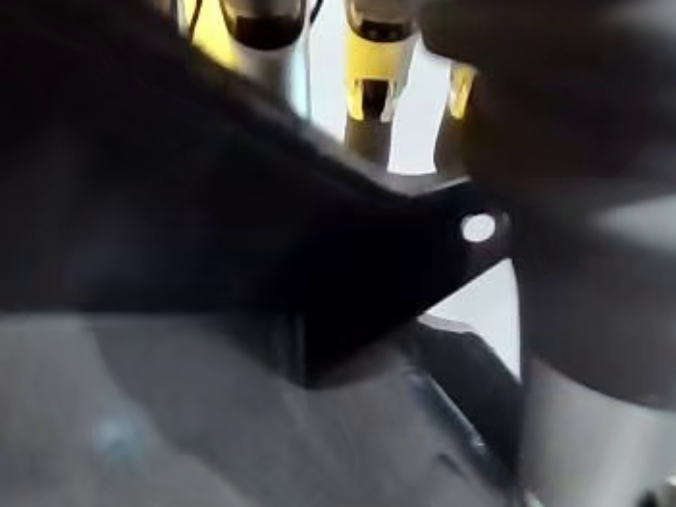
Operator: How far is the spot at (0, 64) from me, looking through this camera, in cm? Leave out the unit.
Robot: 8.0
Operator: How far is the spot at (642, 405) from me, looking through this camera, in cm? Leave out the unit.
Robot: 7.7
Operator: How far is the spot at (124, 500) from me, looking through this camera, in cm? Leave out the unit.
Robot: 10.6
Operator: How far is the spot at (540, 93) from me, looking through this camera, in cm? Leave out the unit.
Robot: 6.2
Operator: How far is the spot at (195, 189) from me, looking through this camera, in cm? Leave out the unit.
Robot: 10.3
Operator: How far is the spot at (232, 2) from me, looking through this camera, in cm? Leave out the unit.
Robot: 10.7
